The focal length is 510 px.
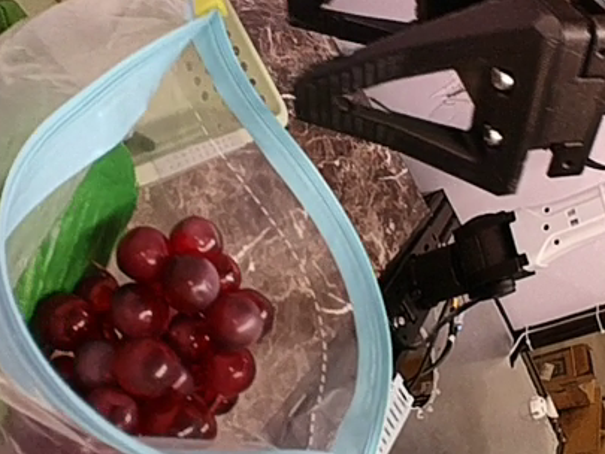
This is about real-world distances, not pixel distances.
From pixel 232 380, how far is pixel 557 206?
418 millimetres

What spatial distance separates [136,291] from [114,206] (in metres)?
0.041

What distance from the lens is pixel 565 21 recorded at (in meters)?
0.122

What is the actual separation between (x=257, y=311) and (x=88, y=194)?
2.94 inches

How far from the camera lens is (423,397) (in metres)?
0.540

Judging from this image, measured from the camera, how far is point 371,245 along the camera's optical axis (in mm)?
569

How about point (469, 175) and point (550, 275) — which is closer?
point (469, 175)

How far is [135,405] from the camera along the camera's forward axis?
0.149 metres

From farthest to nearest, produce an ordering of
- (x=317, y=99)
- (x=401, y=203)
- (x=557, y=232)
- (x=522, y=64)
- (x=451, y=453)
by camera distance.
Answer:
(x=401, y=203) > (x=451, y=453) > (x=557, y=232) > (x=317, y=99) > (x=522, y=64)

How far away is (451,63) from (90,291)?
0.454 ft

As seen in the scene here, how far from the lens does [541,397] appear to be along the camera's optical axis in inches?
30.96

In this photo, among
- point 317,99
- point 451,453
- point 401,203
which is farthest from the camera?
point 401,203

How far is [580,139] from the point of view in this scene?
15.1cm

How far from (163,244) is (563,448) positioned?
97.4cm

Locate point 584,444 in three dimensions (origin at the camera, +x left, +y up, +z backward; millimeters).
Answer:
(-1790, -1414, -2742)

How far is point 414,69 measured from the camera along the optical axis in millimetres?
141

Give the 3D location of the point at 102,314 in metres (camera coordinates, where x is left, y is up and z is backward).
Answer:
(0.068, -0.030, -0.164)

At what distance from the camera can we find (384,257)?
581 mm

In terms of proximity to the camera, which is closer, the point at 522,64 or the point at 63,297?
the point at 522,64

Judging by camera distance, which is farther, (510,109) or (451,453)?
(451,453)

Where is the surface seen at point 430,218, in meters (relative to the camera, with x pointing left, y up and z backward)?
(-0.181, 0.011, -0.710)

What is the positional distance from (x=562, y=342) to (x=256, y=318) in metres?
0.757

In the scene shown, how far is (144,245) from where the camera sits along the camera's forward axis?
169mm
